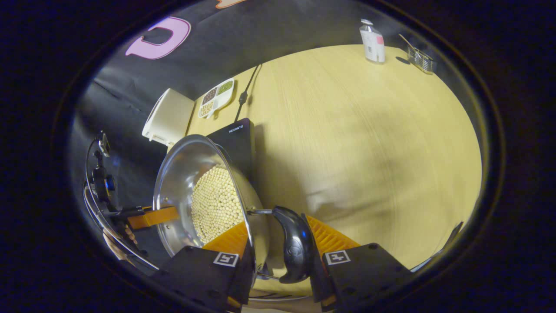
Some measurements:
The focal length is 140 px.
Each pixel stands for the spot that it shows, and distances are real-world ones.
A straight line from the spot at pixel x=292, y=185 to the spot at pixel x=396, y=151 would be 7.4 inches long.
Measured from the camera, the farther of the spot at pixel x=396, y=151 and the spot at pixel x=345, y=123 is the spot at pixel x=345, y=123.
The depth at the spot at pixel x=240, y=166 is 8.2 inches.
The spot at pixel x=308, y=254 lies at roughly 3.0 inches from the camera.
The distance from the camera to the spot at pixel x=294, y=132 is 9.7 inches.
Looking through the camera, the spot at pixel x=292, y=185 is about 8.7 inches away.
